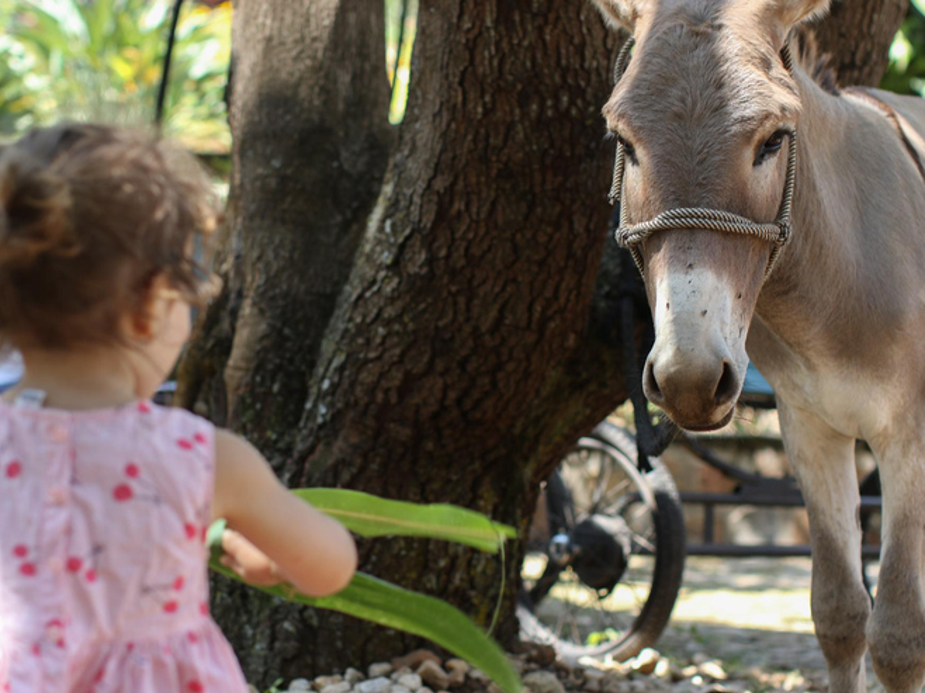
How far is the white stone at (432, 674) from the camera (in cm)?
345.9
